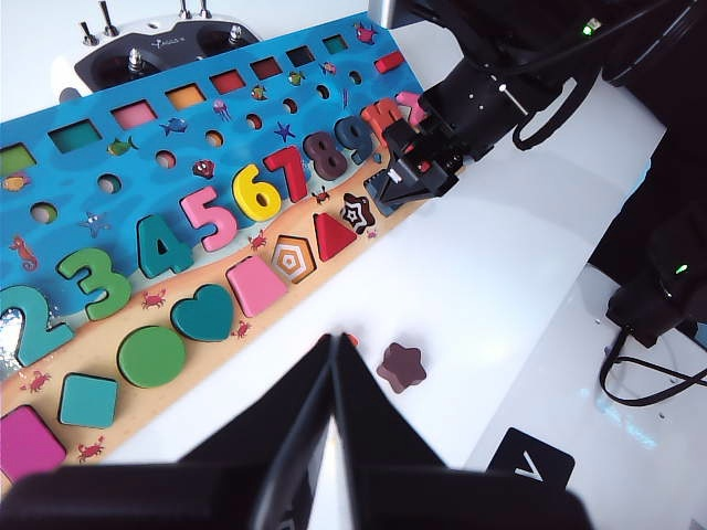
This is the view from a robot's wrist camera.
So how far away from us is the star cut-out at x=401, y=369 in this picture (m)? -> 0.367
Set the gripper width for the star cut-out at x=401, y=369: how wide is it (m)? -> 0.034
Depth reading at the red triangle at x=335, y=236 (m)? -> 0.403
